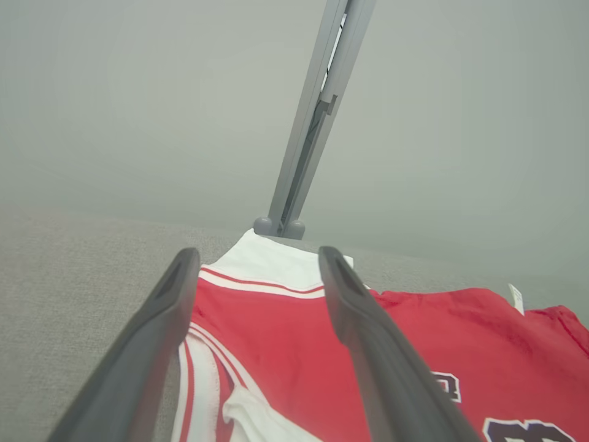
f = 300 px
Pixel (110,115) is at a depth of 19.6 in.
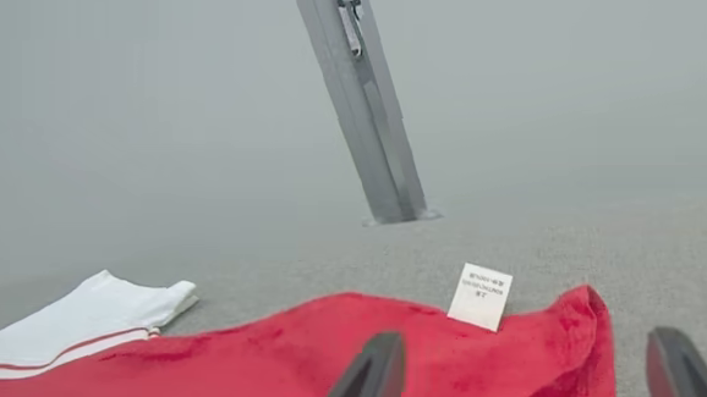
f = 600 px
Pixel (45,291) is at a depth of 20.9 in.
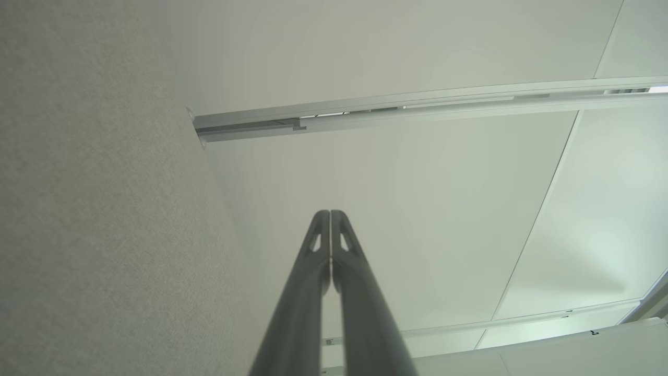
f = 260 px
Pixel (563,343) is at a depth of 46.7 in.
